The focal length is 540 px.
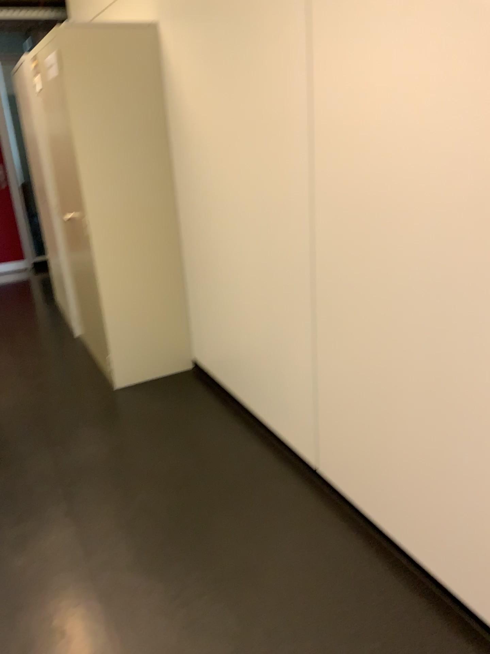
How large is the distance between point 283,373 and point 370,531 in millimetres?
720

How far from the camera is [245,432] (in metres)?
2.68

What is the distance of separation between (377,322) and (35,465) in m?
1.73

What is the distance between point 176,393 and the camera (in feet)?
10.2

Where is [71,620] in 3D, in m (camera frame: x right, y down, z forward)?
(-0.53, 0.93, 1.68)

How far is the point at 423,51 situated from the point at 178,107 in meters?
1.69

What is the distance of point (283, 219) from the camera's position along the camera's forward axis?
6.81ft

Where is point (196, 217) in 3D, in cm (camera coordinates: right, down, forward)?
(-25, -54, 285)

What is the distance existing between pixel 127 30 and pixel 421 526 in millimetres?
2554

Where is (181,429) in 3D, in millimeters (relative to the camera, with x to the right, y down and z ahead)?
(-314, 547, 2721)

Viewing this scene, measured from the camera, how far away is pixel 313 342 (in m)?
2.07

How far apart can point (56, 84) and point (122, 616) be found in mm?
2600

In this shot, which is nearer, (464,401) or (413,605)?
(464,401)

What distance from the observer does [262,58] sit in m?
1.96

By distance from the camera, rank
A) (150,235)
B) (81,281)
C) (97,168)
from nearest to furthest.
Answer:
1. (97,168)
2. (150,235)
3. (81,281)

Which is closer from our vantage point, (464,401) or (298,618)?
(464,401)

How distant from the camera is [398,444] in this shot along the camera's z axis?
5.68 ft

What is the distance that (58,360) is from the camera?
362 cm

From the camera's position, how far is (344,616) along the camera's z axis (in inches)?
64.9

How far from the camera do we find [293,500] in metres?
2.17

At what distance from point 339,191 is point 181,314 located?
1.75 metres

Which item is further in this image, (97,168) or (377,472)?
(97,168)

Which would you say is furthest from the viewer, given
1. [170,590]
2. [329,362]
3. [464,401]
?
[329,362]
